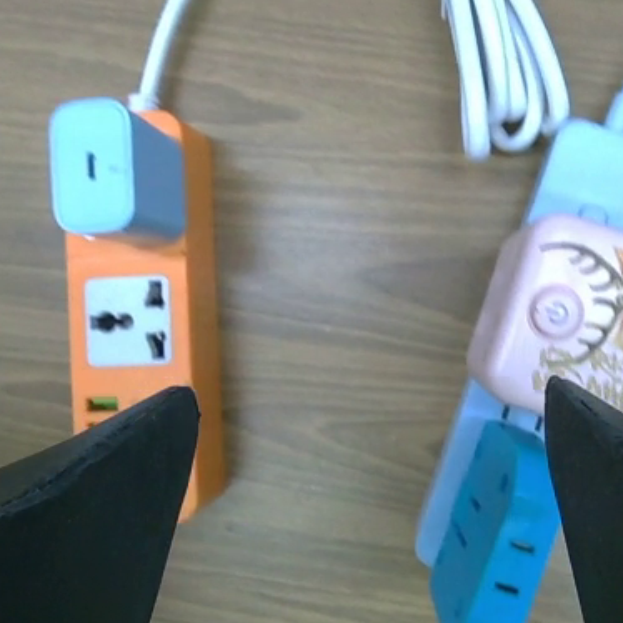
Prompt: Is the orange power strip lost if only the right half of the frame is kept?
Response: yes

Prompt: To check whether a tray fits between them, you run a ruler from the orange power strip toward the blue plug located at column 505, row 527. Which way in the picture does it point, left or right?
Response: right

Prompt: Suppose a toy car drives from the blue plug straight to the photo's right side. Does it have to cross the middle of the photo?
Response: no

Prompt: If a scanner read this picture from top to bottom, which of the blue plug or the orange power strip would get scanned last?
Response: the blue plug

